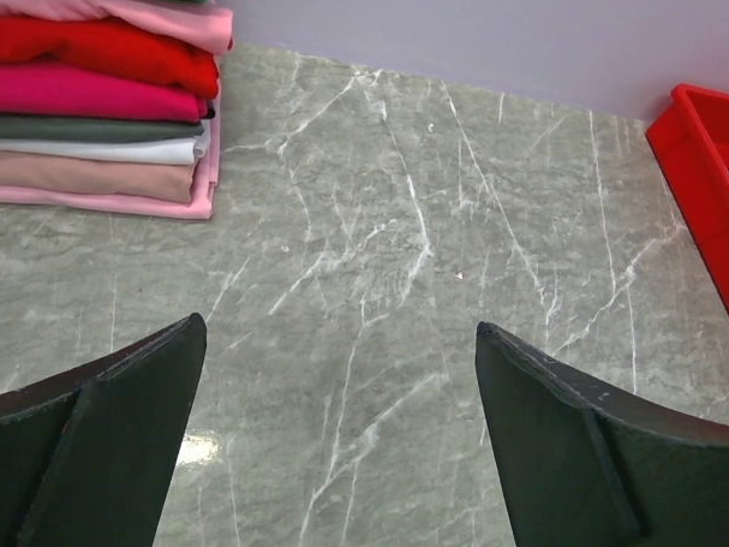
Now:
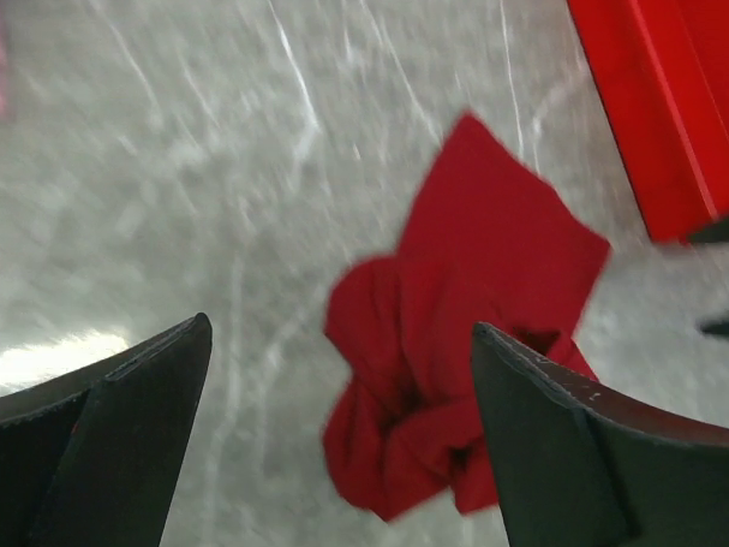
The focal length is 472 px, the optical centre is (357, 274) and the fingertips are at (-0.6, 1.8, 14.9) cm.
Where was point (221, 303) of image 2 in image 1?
[336, 382]
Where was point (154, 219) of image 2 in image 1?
[295, 307]
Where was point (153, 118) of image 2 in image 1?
[306, 233]
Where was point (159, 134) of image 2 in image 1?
[309, 245]
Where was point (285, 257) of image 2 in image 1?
[392, 353]
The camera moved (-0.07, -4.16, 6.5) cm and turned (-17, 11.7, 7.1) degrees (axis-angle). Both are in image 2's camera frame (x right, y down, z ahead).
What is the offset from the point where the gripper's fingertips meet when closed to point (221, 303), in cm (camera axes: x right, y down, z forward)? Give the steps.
In image 1: (336, 382)
Lens distortion: small
Corrected for the turn = (336, 382) rotated by (17, -11.7, -7.1) degrees = (243, 249)
Parallax in y = 249 - 303 = -54 px
Pixels from centre = 249 - 274 = -25 px
Depth = (focal length * move down - pixels from centre * move ahead) / parallax = (472 * (-4.16) - (-25) * 6.5) / (-54) = (-1963.52 - (-162.5)) / (-54) = -1801.02 / (-54) = 33.4 cm
Right of the camera = (x - centre x) * depth / focal length = (221 - 357) * 33.4 / 472 = -9.6 cm
Down from the camera = (y - centre y) * depth / focal length = (303 - 274) * 33.4 / 472 = 2.1 cm
From the fingertips = (right, down, depth) - fingertips = (-9.6, 2.1, 33.4) - (-0.6, 1.8, 14.9) = (-9.0, 0.3, 18.5) cm
Between the fingers? no
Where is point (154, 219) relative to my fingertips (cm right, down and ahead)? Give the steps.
In image 1: (295, 307)
Lens distortion: small
Corrected for the turn = (295, 307) rotated by (17, -11.7, -7.1) degrees = (186, 177)
Parallax in y = 177 - 219 = -42 px
Pixels from centre = 177 - 274 = -97 px
Depth = (focal length * move down - pixels from centre * move ahead) / parallax = (472 * (-4.16) - (-97) * 6.5) / (-42) = (-1963.52 - (-630.5)) / (-42) = -1333.02 / (-42) = 31.7 cm
Right of the camera = (x - centre x) * depth / focal length = (154 - 357) * 31.7 / 472 = -13.6 cm
Down from the camera = (y - centre y) * depth / focal length = (219 - 274) * 31.7 / 472 = -3.7 cm
From the fingertips = (right, down, depth) - fingertips = (-13.6, -3.7, 31.7) - (-0.6, 1.8, 14.9) = (-13.0, -5.5, 16.8) cm
Between the fingers? no
